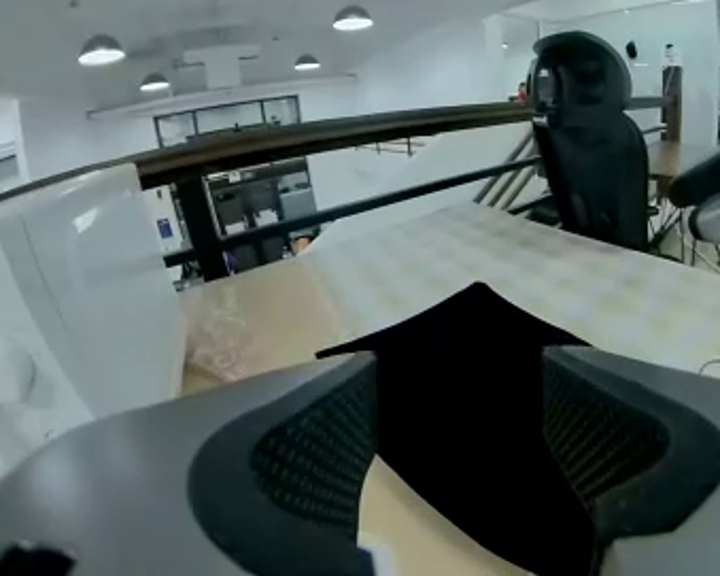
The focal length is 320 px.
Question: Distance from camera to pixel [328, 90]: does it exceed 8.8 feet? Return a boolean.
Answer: true

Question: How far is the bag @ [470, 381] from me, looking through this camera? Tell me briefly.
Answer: Measured from the camera, the bag @ [470, 381] is 1.0 feet away.

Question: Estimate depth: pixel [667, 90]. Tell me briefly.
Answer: The distance between the lens and pixel [667, 90] is 4.4 feet.

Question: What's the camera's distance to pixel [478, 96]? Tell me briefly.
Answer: The distance from the camera to pixel [478, 96] is 11.9 feet.

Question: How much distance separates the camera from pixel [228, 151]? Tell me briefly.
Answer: The depth of pixel [228, 151] is 2.2 feet.

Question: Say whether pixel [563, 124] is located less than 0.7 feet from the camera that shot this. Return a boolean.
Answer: false

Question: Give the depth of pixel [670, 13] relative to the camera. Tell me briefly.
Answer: The depth of pixel [670, 13] is 5.9 feet.

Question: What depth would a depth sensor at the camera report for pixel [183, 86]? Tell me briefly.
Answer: The depth of pixel [183, 86] is 16.3 feet.

